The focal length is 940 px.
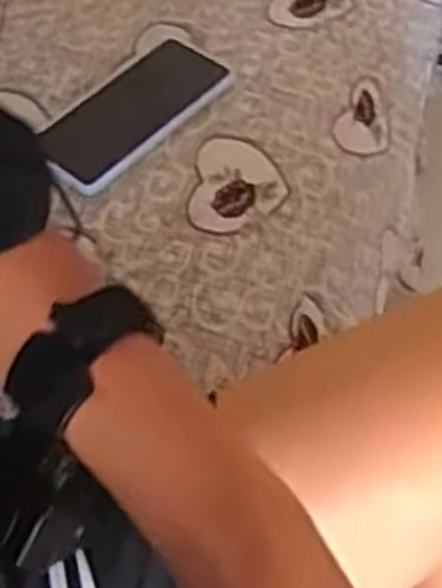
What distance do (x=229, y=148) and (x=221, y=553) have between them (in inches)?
17.70

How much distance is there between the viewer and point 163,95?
0.747 m

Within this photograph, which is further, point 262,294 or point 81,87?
point 81,87

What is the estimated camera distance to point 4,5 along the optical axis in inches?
32.57

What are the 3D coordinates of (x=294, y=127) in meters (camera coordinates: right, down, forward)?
(0.058, -0.130, 0.729)

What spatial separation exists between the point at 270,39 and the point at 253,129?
0.342 ft

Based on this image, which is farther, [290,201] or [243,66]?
[243,66]

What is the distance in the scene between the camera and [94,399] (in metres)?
0.354

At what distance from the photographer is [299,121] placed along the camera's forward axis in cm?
73.3

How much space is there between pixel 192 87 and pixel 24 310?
422mm

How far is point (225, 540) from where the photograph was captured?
0.994ft

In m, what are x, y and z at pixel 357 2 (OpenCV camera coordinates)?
(0.120, -0.257, 0.816)

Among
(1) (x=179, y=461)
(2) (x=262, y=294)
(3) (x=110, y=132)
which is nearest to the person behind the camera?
(1) (x=179, y=461)

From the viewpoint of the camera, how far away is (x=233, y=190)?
0.690 meters

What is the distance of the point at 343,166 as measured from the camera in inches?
28.28

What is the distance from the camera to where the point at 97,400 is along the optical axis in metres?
0.354

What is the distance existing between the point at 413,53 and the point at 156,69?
23.9cm

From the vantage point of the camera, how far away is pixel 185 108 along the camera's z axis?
738 mm

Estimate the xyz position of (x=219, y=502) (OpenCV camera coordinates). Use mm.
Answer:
(-1, 67, 311)

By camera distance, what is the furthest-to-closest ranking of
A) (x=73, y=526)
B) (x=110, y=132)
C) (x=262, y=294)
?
(x=110, y=132) > (x=262, y=294) > (x=73, y=526)

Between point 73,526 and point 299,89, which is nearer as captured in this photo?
point 73,526

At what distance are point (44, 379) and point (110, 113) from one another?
1.352 ft

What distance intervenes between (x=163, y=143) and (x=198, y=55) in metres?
0.103
